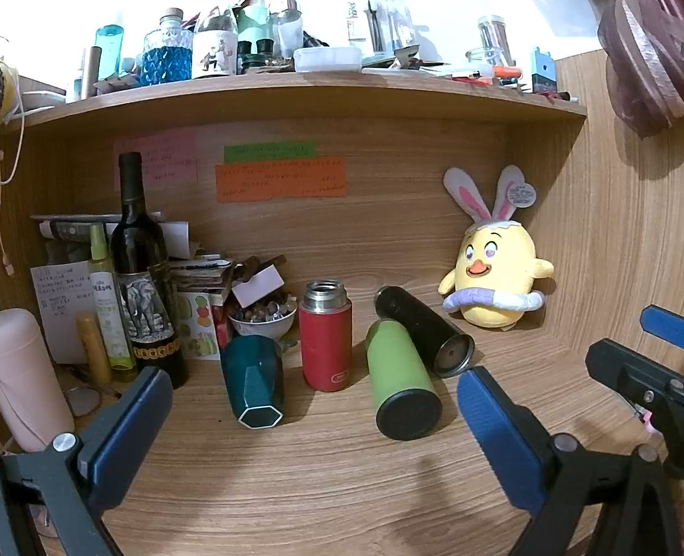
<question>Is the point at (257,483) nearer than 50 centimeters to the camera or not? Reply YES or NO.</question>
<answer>YES.</answer>
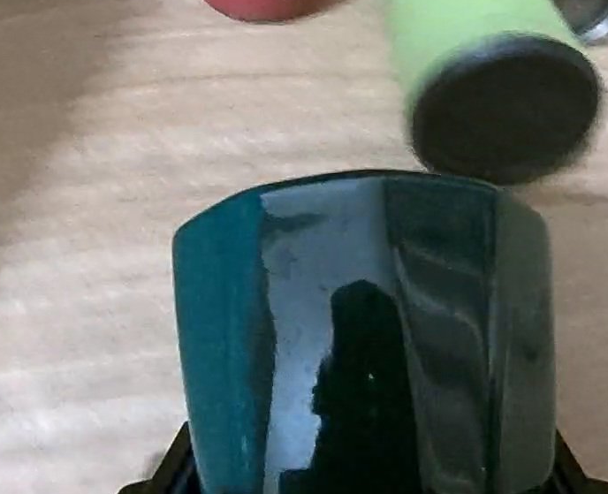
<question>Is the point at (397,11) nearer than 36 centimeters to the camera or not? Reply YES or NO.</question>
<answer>YES.</answer>
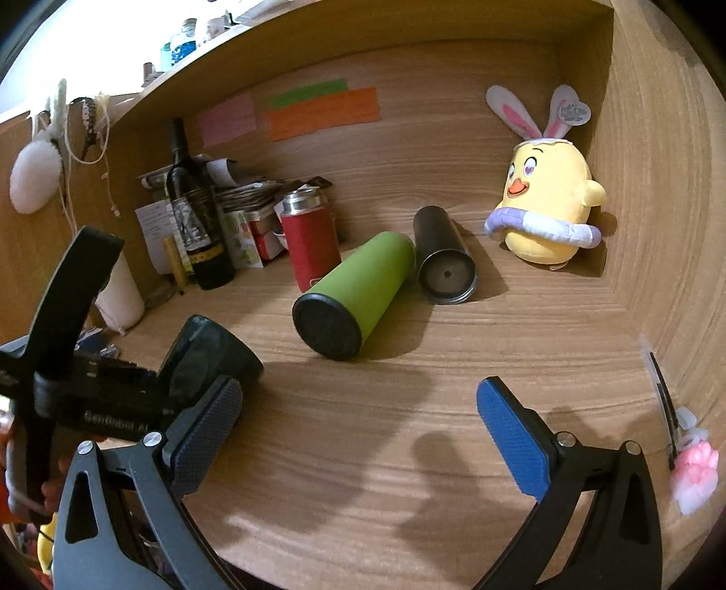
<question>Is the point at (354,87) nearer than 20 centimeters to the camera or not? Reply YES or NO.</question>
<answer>NO.</answer>
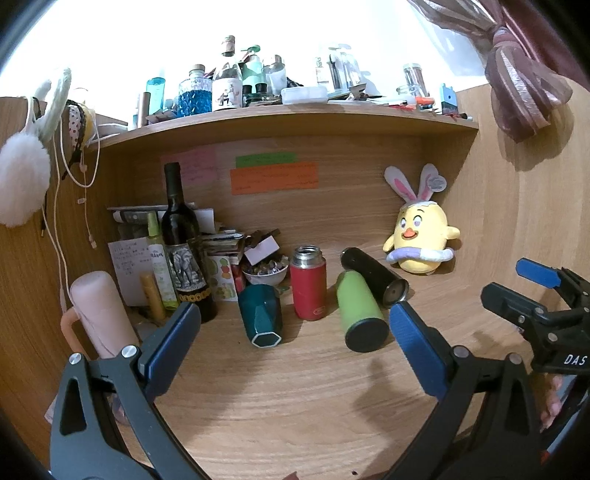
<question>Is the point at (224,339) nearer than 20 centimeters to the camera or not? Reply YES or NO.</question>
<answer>NO.</answer>
